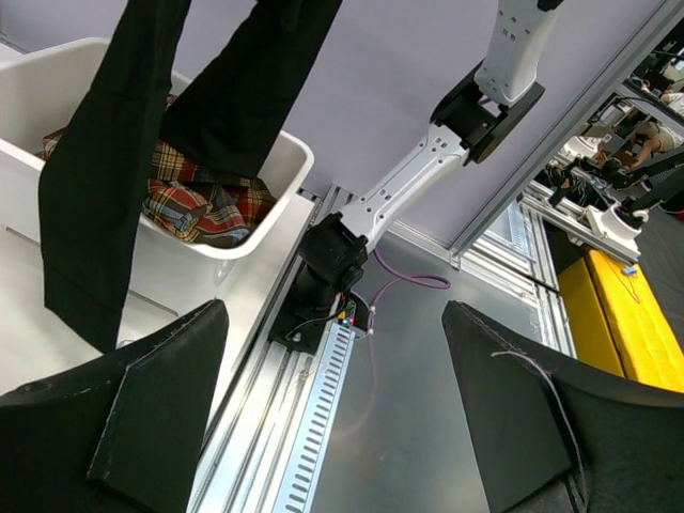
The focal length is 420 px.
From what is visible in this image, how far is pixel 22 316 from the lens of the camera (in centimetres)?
45.0

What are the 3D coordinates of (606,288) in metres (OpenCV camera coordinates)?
(1.297, 0.137, 2.037)

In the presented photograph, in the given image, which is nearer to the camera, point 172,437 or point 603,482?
point 603,482

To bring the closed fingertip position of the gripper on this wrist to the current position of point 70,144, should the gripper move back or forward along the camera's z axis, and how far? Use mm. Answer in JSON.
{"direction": "forward", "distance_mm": 161}

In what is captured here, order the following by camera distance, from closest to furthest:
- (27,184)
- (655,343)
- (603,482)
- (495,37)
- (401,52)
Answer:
(603,482)
(27,184)
(495,37)
(401,52)
(655,343)

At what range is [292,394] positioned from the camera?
0.523 m

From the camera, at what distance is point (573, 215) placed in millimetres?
1267

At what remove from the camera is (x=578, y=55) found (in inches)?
24.42

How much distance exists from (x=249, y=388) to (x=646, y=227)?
4886 millimetres

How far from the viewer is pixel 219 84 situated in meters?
0.413

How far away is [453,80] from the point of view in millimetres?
680

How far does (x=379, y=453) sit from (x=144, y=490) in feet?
1.584

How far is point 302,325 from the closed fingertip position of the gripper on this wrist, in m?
0.449

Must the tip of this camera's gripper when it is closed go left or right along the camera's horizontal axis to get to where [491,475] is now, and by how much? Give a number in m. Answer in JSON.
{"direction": "right", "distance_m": 0.041}

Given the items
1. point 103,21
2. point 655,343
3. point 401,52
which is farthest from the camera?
point 655,343

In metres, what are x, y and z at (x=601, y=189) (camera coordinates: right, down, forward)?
(0.775, -0.213, 1.243)

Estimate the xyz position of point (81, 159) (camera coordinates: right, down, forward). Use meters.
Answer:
(-0.198, -0.076, 0.312)

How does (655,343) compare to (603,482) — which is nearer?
(603,482)

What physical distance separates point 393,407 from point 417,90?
51.1cm

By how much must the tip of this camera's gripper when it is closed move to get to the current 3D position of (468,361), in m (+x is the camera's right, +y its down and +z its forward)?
(0.040, 0.012, -0.022)

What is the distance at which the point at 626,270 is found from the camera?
89.20 inches

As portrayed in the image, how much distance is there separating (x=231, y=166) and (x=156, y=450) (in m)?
0.420

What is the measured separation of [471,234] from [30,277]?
727 mm

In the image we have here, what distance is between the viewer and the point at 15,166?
1.295 ft

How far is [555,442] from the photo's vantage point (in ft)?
0.254

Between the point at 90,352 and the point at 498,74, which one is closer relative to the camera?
the point at 90,352

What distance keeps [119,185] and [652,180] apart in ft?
4.402
